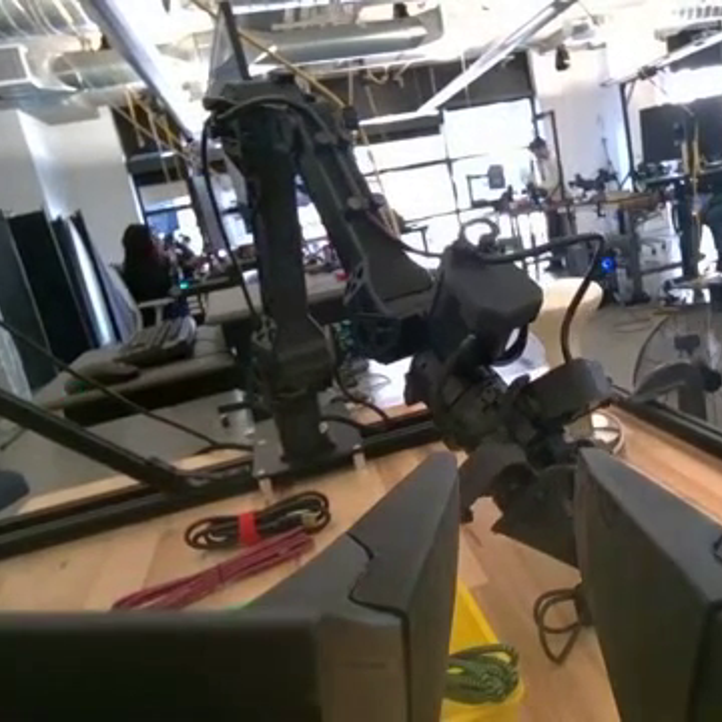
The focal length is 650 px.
| tool-frame planar fingertip move to the yellow basket at (x=472, y=632) (metres; positive means right and down) | (-0.004, +0.210) |
| the yellow basket at (x=472, y=632) along-axis offset from the gripper tips (metres) | 0.190 |
